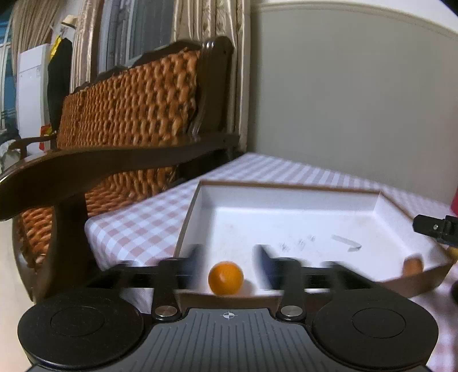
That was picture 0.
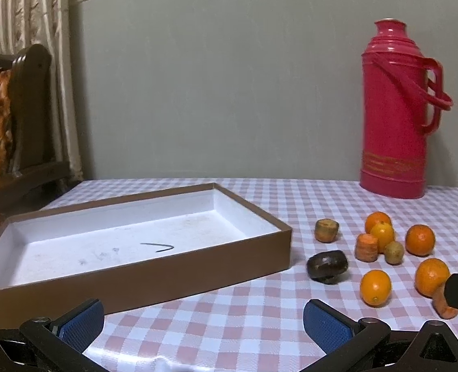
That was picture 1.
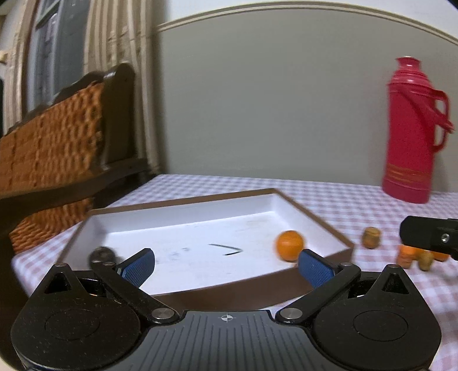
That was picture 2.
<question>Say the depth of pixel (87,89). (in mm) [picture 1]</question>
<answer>737</answer>
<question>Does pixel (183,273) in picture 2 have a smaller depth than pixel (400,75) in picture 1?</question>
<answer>Yes.</answer>
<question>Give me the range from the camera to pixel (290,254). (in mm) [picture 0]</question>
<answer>238</answer>
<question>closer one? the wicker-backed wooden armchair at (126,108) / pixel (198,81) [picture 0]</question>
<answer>pixel (198,81)</answer>
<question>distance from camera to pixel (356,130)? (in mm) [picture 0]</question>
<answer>519</answer>
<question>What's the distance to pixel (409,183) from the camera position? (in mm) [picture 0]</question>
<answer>463</answer>
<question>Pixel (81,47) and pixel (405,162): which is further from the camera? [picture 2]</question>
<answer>pixel (81,47)</answer>
